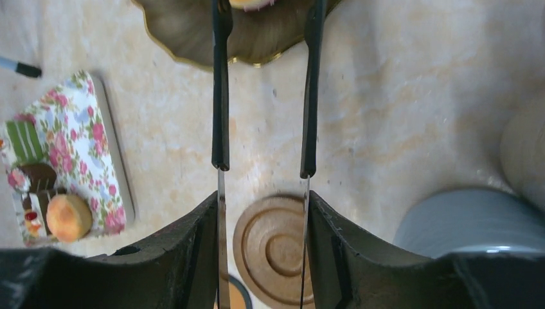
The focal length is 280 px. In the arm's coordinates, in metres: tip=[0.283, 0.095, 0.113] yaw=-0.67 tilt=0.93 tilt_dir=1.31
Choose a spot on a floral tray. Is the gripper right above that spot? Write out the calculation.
Floral tray: at (69, 115)
Spot straight below the gripper: (321, 176)
Gap right in the picture ≈ -0.370 m
Gap up in the picture ≈ 0.066 m
Picture right, in the arm's axes = (cos(yaw), sin(yaw)) = (cos(-0.67), sin(-0.67)) = (0.784, -0.621)
Picture up, in the arm's axes = (-sin(yaw), cos(yaw)) = (0.621, 0.784)
Move = gap right × picture right + gap up × picture up = -0.370 × (0.784, -0.621) + 0.066 × (0.621, 0.784) = (-0.249, 0.282) m
Goal = tip + move = (0.283, 0.095) + (-0.249, 0.282) = (0.034, 0.377) m
Distance to move = √((-0.249)² + 0.282²) = 0.376 m
Lined up (within 0.02 m)? 0.376 ≥ 0.02, so no
